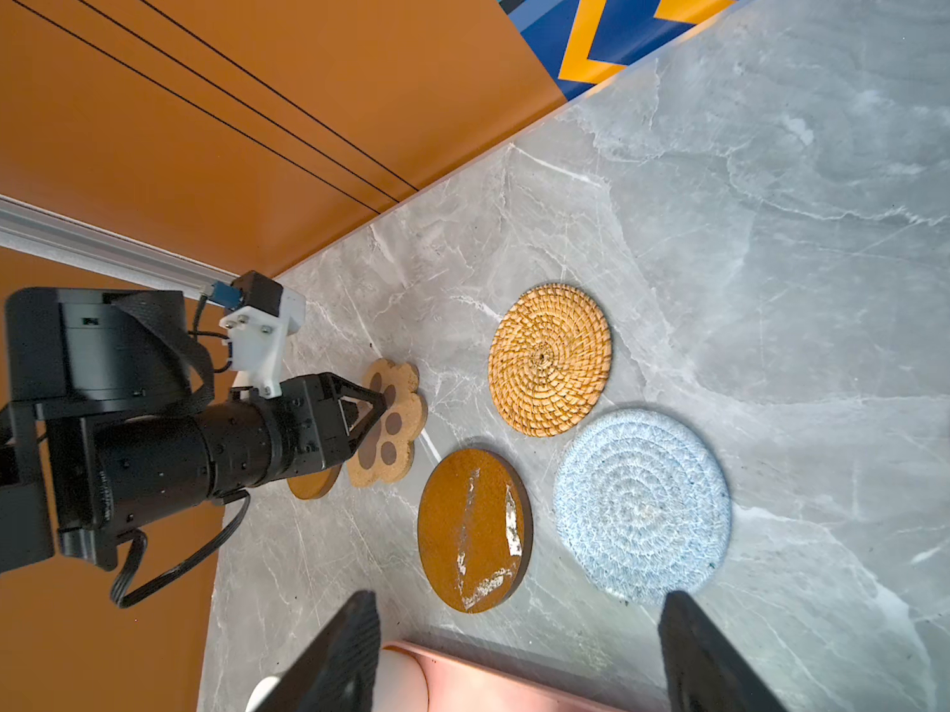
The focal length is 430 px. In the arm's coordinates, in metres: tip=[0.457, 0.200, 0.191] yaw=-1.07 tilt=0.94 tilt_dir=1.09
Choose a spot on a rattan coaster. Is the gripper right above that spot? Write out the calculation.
Rattan coaster: pixel (550, 353)
Where the gripper would land: (714, 543)
Offset right in the picture ≈ -0.100 m
Offset up in the picture ≈ 0.117 m
Picture right, in the arm's axes = (cos(yaw), sin(yaw)) = (cos(-1.07), sin(-1.07)) = (0.480, -0.877)
Picture up, in the arm's axes = (-sin(yaw), cos(yaw)) = (0.877, 0.480)
Move = offset right × picture right + offset up × picture up = -0.100 × (0.480, -0.877) + 0.117 × (0.877, 0.480) = (0.055, 0.144) m
Goal = tip + move = (0.457, 0.200) + (0.055, 0.144) = (0.512, 0.344) m
Distance to move = √(0.055² + 0.144²) = 0.154 m
Lined up (within 0.02 m)? 0.154 ≥ 0.02, so no
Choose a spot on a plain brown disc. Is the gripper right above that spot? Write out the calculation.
Plain brown disc: pixel (474, 514)
Where the gripper would land: (714, 543)
Offset right in the picture ≈ -0.167 m
Offset up in the picture ≈ 0.011 m
Picture right, in the arm's axes = (cos(yaw), sin(yaw)) = (cos(-1.07), sin(-1.07)) = (0.480, -0.877)
Picture up, in the arm's axes = (-sin(yaw), cos(yaw)) = (0.877, 0.480)
Move = offset right × picture right + offset up × picture up = -0.167 × (0.480, -0.877) + 0.011 × (0.877, 0.480) = (-0.071, 0.152) m
Goal = tip + move = (0.457, 0.200) + (-0.071, 0.152) = (0.386, 0.352) m
Distance to move = √((-0.071)² + 0.152²) = 0.168 m
Lined up (within 0.02 m)? 0.168 ≥ 0.02, so no
